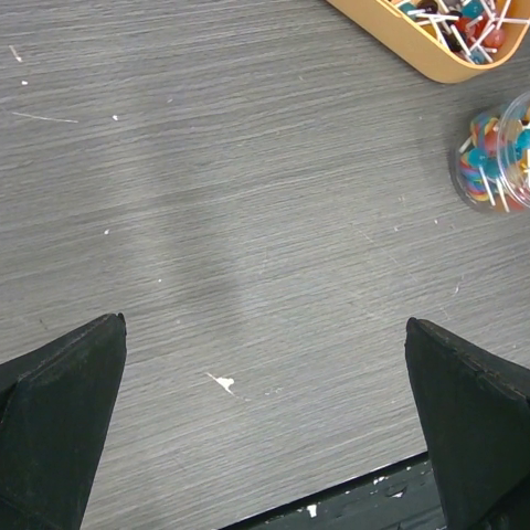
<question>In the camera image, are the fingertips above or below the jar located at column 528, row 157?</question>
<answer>Below.</answer>
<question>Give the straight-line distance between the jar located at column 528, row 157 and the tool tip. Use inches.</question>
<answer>About 10.8 inches.</answer>
